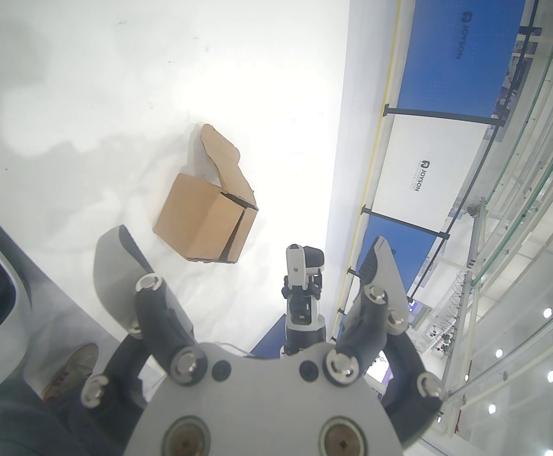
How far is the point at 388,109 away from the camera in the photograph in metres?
2.507

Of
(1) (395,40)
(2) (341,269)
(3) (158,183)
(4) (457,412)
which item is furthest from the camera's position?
(4) (457,412)

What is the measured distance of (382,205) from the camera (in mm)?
3107

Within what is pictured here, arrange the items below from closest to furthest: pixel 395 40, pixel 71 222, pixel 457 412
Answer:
pixel 71 222 → pixel 395 40 → pixel 457 412

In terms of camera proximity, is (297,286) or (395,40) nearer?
(297,286)

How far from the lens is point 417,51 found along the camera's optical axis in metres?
2.083

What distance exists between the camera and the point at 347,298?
4678 millimetres

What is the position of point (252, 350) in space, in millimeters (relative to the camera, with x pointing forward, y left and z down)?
(635, 49, 382)

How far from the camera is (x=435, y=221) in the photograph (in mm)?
2677

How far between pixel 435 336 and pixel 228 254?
774.7 cm

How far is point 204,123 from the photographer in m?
0.259

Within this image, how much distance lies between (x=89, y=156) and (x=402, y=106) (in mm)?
3152

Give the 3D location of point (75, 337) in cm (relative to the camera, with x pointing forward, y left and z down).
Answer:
(84.6, 84.7, 47.8)

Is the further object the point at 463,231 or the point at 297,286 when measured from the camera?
the point at 463,231

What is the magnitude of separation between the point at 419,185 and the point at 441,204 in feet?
1.159

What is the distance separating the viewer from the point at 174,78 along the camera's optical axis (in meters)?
0.213

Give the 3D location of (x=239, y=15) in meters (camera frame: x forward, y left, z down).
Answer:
(0.236, 0.036, -0.258)

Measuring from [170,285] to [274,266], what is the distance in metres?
0.280

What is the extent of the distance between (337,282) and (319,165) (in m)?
3.834

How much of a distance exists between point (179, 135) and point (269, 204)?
22.3cm

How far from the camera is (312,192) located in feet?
1.795

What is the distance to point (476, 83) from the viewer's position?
1.800m
